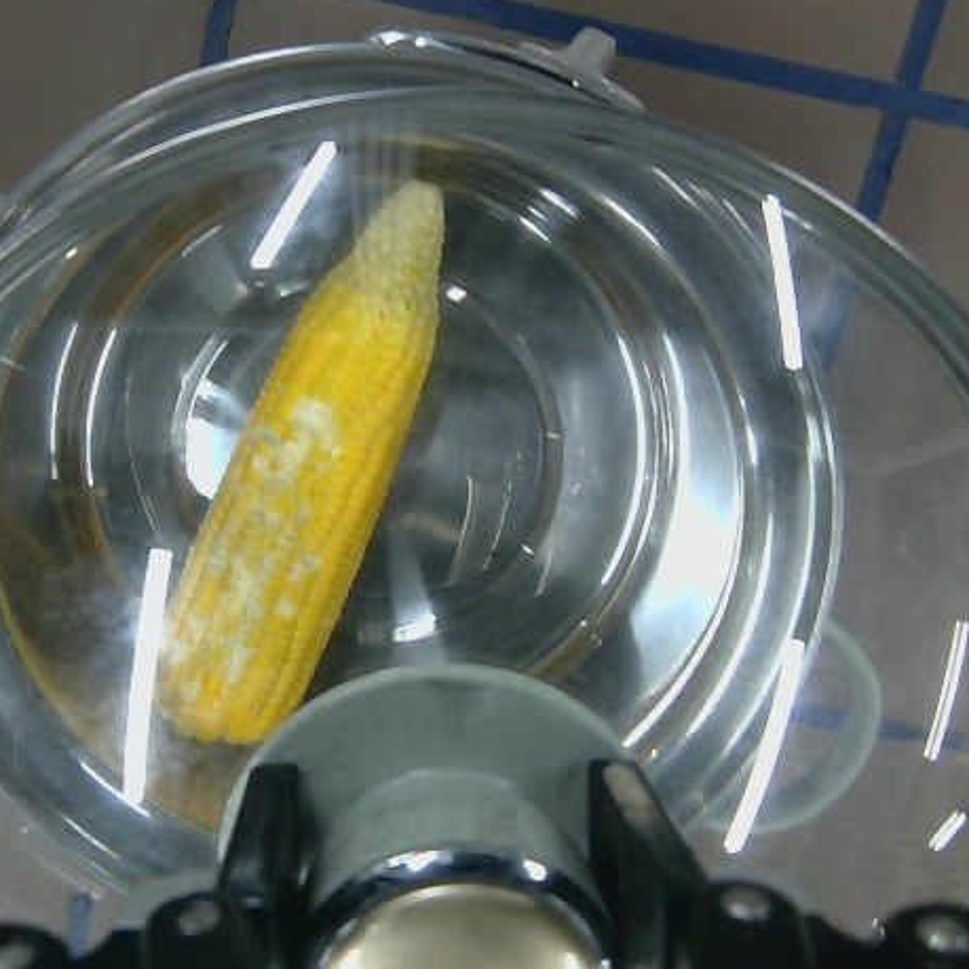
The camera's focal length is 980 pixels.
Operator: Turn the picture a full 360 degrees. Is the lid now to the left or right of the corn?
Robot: Right
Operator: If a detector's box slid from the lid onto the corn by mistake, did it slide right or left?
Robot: Left
